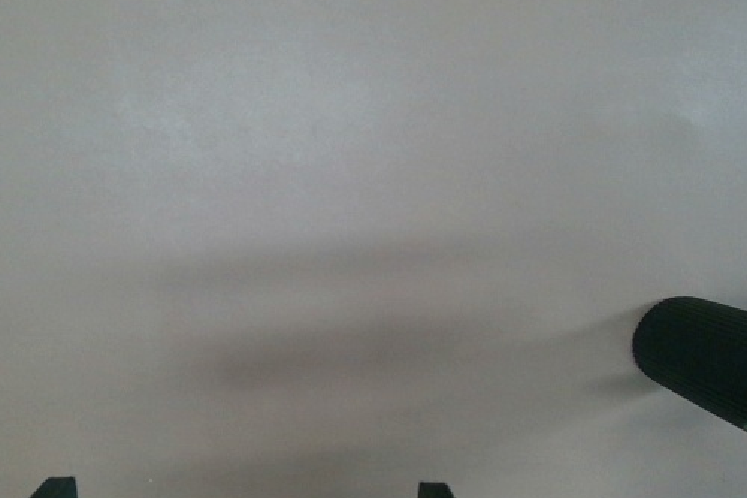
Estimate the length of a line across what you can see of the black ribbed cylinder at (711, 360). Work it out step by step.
Actual span ≈ 8.8 cm
Opposite edges: (692, 400), (737, 310)
Apparent span = √((737 − 692)² + (400 − 310)²) = 101 px
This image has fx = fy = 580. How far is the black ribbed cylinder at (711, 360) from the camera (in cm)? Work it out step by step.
Depth = focal length × actual span / apparent span = 580 × 8.8 / 101 = 50.5 cm
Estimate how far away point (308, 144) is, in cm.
54.1
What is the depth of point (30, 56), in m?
0.519
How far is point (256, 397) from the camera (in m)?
0.584
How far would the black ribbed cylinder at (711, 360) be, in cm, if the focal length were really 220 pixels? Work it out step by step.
Depth = focal length × actual span / apparent span = 220 × 8.8 / 101 = 19.2 cm
